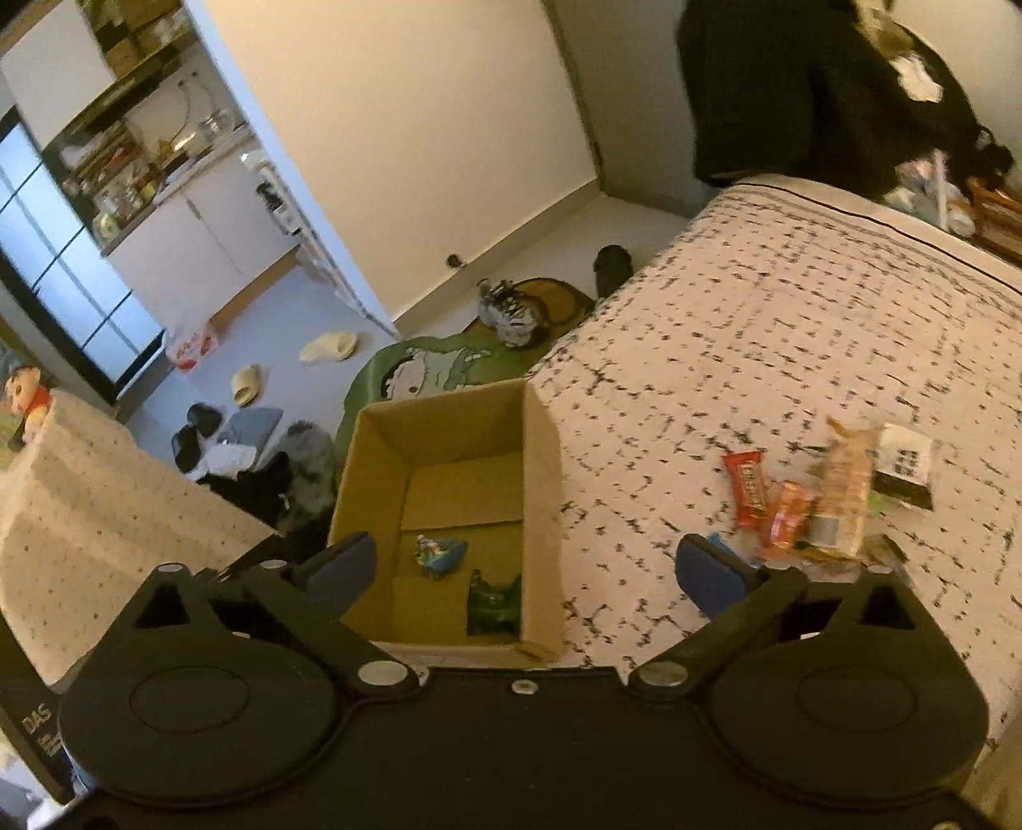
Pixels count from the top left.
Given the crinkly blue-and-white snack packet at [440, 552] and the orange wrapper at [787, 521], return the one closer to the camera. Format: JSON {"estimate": "orange wrapper"}
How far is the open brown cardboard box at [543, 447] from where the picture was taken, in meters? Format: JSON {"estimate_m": 0.35}
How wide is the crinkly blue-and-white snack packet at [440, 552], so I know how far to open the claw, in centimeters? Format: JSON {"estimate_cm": 4}
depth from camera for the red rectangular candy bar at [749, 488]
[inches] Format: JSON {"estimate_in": 13}
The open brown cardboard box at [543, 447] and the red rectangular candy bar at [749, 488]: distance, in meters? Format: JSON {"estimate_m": 0.16}
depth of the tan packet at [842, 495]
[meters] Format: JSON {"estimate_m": 0.25}
